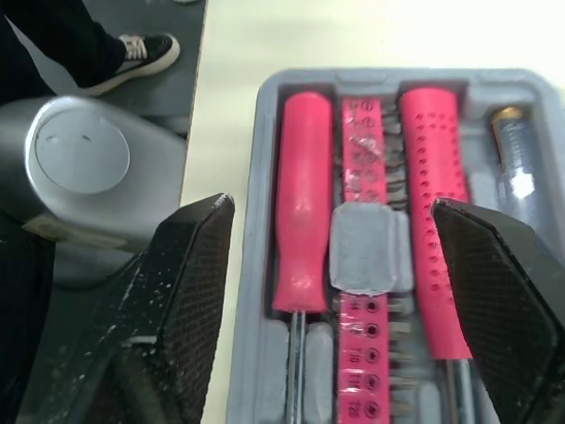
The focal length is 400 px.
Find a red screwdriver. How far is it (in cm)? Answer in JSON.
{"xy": [301, 239], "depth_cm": 13.9}
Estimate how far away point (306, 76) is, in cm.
16.6
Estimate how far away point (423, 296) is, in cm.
13.7
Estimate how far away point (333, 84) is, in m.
0.165
